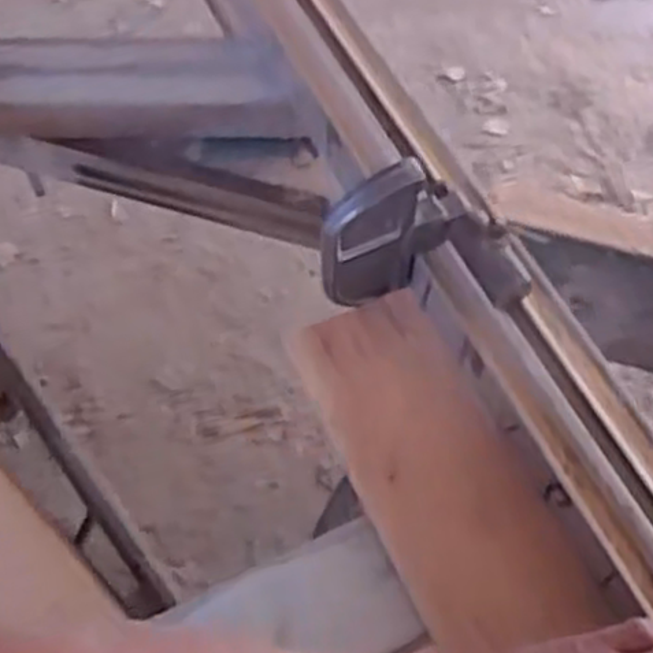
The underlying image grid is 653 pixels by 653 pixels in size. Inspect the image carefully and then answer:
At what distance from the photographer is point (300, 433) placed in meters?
1.562

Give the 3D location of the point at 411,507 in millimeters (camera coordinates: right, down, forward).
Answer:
(50, 106, 612)

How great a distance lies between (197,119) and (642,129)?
1284 mm

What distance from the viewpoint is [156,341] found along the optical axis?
1.644 meters

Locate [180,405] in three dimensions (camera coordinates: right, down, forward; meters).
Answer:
(-0.231, 0.122, 1.585)

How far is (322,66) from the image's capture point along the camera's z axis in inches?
29.32

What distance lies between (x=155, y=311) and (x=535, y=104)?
2.811 feet

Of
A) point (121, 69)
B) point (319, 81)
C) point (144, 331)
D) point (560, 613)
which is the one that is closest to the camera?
point (560, 613)

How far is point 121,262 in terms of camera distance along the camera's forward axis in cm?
171.7

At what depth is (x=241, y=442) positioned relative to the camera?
1.562 metres

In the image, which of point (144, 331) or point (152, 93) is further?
point (144, 331)

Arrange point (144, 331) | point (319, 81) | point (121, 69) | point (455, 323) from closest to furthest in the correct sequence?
point (455, 323), point (319, 81), point (121, 69), point (144, 331)

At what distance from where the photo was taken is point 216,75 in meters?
0.804

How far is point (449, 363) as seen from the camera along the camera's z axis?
644 millimetres

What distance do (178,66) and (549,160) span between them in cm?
117.3

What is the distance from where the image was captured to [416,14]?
7.087 ft

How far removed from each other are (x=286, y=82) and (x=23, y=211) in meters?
1.079

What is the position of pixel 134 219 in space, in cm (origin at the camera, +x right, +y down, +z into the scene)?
(-34.6, -19.3, 177.6)

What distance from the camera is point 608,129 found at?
1906 mm

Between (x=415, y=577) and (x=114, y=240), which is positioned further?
(x=114, y=240)

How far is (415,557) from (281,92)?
0.384m

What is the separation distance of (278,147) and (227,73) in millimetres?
76

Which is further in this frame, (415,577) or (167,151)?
(167,151)
